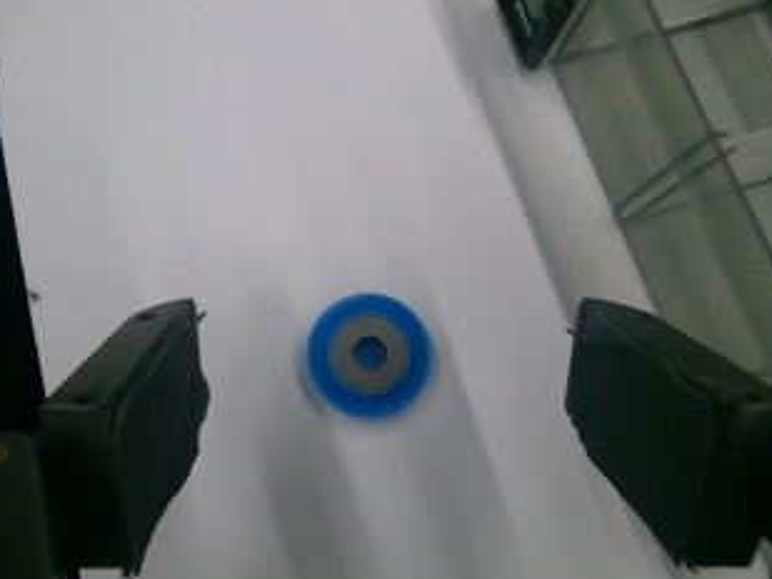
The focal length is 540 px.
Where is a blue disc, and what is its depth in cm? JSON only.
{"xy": [368, 340], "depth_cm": 12.7}
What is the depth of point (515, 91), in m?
0.15
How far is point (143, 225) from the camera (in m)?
0.14
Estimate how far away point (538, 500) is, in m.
0.12
